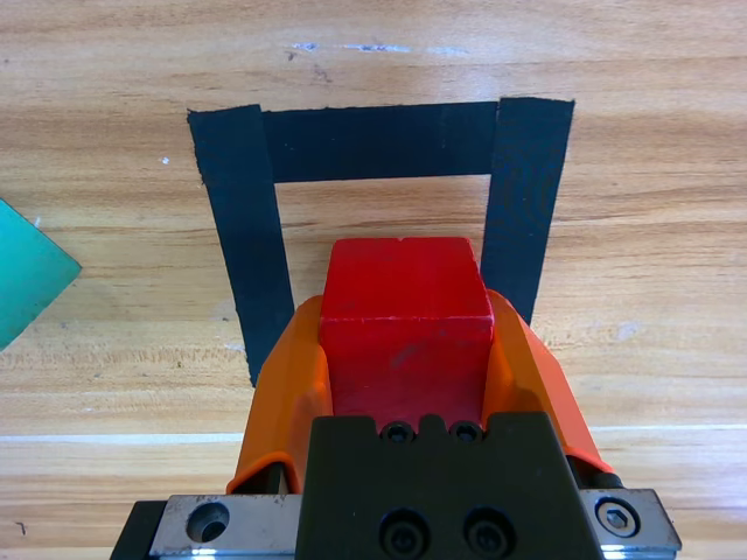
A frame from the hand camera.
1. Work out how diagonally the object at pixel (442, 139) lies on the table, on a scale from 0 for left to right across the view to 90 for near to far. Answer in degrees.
3°.
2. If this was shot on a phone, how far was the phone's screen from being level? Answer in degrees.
33°.
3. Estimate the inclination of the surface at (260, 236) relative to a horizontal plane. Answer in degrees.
0°.
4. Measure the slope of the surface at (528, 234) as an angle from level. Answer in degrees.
0°.
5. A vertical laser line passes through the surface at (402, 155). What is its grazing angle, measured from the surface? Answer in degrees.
89°.
